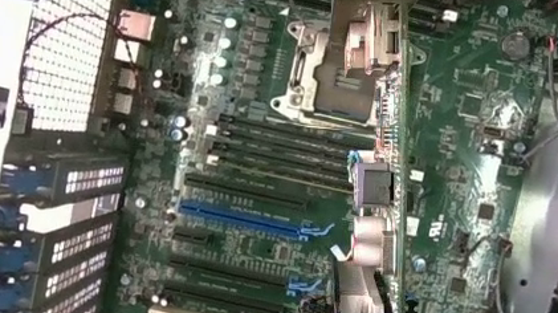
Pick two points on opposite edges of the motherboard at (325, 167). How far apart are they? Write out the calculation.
Actual span ≈ 29.3 cm
Edges: (123, 132), (515, 200)
Apparent span = √((515 - 123)² + (200 - 132)²) = 398 px
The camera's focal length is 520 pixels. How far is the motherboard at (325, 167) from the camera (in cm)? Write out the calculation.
Distance = focal length × actual span / apparent span = 520 × 29.3 / 398 = 38.3 cm
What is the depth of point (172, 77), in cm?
37.6
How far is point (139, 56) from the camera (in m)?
0.355
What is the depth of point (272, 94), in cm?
38.1
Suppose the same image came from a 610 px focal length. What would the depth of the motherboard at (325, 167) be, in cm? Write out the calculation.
Distance = focal length × actual span / apparent span = 610 × 29.3 / 398 = 44.9 cm
